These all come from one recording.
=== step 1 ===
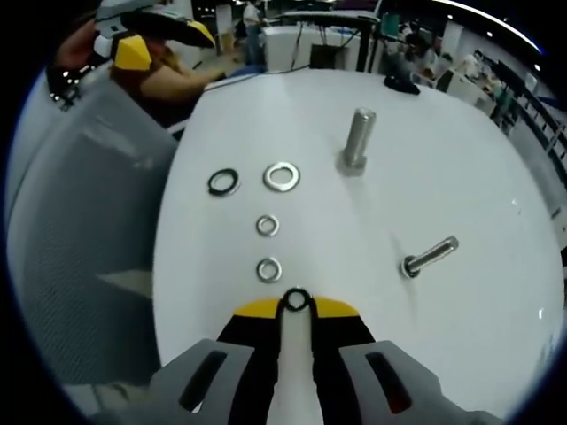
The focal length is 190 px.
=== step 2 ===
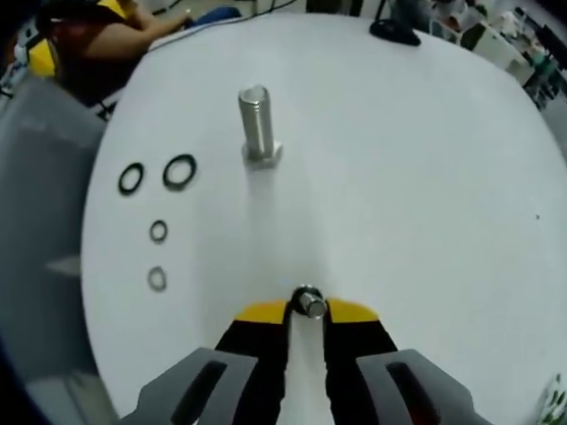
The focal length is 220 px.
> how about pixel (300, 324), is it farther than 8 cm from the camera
yep
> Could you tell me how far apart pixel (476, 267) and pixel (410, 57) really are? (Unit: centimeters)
33.3 cm
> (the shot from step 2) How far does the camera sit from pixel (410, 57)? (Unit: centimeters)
24.5 cm
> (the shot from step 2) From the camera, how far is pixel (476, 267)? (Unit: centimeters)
13.7 cm
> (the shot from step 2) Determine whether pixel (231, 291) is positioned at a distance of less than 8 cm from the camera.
nope
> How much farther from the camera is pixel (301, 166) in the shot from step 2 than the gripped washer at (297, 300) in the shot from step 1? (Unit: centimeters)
4.7 cm
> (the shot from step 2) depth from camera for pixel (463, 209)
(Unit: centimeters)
15.6 cm
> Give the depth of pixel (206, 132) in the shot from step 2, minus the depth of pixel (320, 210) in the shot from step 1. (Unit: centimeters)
2.4 cm
